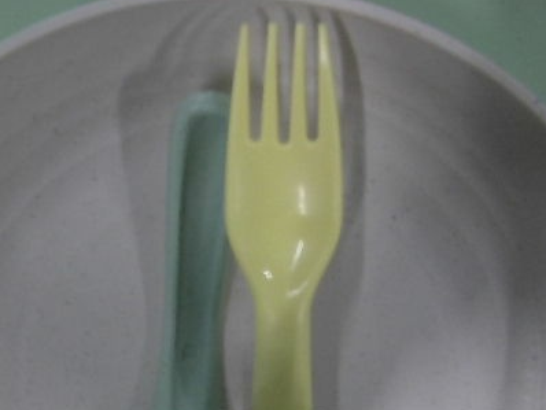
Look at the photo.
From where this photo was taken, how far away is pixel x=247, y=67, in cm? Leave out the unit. 15.0
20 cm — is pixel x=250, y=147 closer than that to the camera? yes
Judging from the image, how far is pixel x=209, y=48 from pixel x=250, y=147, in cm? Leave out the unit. 2.4
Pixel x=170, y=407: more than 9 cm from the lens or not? yes
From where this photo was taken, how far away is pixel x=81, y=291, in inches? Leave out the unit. 6.4
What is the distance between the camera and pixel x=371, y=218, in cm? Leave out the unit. 16.4
